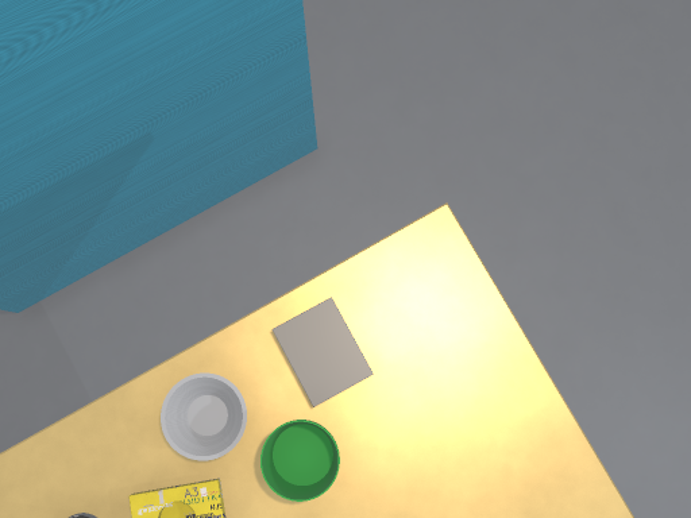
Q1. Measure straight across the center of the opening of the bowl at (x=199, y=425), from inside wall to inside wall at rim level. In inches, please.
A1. 3.1

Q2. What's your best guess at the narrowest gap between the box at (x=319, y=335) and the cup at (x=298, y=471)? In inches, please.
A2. 0.6

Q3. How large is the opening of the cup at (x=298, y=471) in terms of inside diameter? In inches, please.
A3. 2.9

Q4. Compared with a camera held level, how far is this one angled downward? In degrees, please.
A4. 82

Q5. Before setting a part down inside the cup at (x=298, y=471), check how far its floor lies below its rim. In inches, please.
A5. 2.3

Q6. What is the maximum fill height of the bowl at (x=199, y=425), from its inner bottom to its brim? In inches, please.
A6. 1.0

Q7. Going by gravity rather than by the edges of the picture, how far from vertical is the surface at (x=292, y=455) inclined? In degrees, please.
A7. 90

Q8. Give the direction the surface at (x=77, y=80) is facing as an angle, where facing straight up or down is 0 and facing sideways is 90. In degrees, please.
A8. 90

